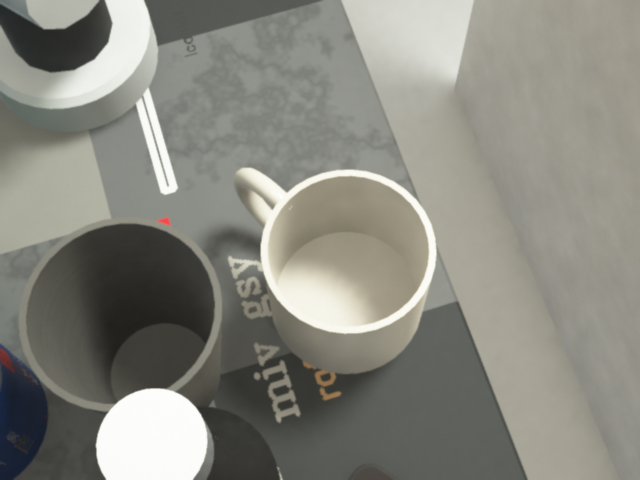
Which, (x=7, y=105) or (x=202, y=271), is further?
(x=7, y=105)

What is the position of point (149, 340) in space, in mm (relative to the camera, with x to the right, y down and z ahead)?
(-89, 52, 513)

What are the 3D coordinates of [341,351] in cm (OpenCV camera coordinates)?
(1.0, 5.3, 46.8)

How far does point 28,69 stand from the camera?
53.9 centimetres

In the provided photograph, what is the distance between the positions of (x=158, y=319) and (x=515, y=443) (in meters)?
0.853

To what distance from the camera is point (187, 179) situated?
1.809 ft

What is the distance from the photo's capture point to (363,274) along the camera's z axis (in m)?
0.525

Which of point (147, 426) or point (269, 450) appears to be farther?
point (269, 450)

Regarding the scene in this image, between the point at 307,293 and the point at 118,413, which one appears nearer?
the point at 118,413

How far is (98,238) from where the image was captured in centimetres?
42.8

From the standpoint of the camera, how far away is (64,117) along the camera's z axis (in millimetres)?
543

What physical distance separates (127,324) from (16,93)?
0.143 meters

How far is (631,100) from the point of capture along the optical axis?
90.2 centimetres

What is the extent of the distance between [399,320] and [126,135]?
211 millimetres

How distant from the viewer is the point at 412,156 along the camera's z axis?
4.649ft

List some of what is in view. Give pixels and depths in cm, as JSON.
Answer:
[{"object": "cup", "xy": [123, 315], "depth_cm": 49.4}]

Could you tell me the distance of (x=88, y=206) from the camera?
1.791 ft

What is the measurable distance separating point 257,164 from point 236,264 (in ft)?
0.200
